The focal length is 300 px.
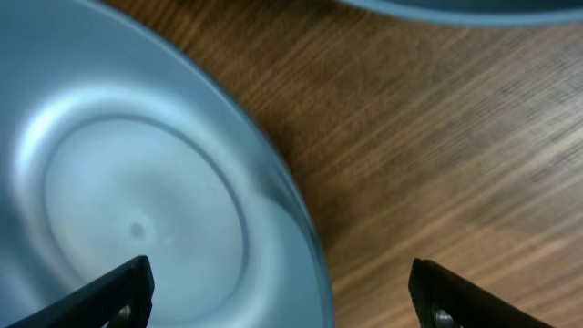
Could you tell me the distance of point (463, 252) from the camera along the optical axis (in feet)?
0.40

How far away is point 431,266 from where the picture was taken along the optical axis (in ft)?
0.28

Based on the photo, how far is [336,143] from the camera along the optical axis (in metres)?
0.12

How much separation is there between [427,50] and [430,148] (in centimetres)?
3.5

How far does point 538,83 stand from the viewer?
10.0 cm

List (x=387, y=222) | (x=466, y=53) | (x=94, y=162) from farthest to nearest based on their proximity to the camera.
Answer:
1. (x=94, y=162)
2. (x=387, y=222)
3. (x=466, y=53)

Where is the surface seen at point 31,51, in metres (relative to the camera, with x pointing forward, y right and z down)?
(0.125, -0.110, -0.048)

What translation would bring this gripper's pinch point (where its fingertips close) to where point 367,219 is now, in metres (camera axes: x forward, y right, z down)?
(0.031, 0.034, -0.011)

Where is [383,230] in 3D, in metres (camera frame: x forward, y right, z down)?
(0.125, 0.040, 0.028)

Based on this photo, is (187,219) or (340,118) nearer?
(340,118)

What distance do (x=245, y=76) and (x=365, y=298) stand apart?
0.11 metres

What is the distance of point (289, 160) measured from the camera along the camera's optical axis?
4.92 inches

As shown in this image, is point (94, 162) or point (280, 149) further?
point (94, 162)

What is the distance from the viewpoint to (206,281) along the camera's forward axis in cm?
15.2

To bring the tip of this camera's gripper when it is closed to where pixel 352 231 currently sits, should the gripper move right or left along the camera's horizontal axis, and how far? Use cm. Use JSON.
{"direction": "right", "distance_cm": 2.8}

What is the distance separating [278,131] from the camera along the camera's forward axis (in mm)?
122

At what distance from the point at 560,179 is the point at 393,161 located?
0.06 meters

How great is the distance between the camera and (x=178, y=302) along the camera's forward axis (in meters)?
0.16

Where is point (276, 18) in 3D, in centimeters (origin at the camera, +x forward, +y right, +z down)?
(11.0, -0.5, -5.4)

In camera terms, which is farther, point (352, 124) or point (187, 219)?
point (187, 219)

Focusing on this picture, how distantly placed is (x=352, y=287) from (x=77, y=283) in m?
0.16

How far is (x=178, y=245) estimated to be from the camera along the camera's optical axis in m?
0.15

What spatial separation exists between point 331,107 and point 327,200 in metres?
0.04

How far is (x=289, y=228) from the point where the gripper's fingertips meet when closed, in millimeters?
36

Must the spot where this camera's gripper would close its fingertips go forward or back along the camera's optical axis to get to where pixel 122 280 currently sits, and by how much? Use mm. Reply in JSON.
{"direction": "back", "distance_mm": 19}

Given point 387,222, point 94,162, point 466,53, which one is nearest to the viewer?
point 466,53

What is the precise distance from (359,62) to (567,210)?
3.77 inches
